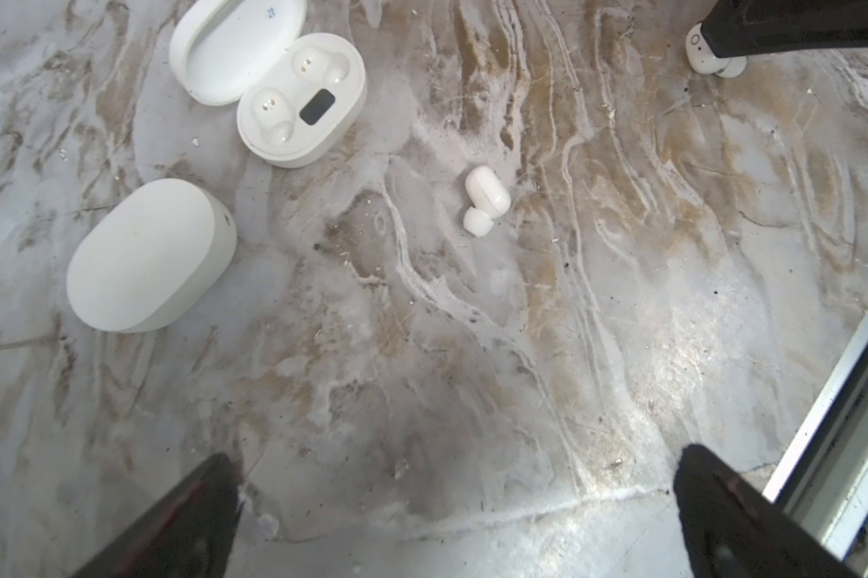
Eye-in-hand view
Where does the closed case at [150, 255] sit laterally compared with the fingertips (inches)? Roughly is fine. Positive means right.

-4

Along the gripper's pointing direction, would the closed case lie beyond a 1.9 in advance?

yes

